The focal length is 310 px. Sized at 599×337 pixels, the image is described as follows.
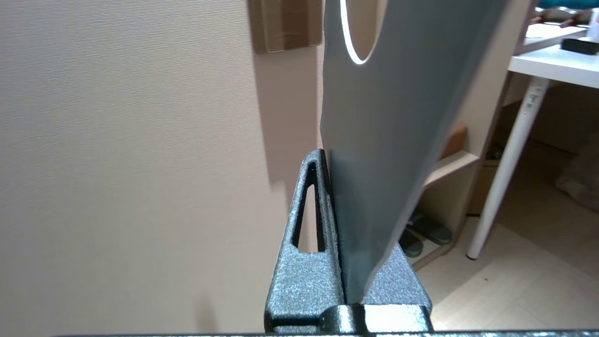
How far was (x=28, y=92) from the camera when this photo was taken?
0.231 m

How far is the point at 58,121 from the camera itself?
24.9 cm

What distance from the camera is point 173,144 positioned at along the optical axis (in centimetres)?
31.1

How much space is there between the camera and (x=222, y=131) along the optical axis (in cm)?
33.6

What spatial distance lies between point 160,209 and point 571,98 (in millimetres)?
2038

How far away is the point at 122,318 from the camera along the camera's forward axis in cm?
36.8

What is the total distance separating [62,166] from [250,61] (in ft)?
0.654

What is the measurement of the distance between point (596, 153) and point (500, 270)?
30.21 inches

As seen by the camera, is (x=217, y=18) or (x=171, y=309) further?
(x=171, y=309)

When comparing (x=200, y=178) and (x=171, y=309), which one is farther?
(x=171, y=309)

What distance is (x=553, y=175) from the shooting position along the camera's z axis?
1529mm

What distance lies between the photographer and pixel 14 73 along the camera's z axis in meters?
0.223

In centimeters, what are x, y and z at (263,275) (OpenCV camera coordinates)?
(-5.7, 16.3, 48.4)

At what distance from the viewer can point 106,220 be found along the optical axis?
30.7cm

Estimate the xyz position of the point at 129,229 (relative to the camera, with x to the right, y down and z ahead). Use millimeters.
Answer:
(-182, 60, 324)

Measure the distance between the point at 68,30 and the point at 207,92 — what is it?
11.7 centimetres

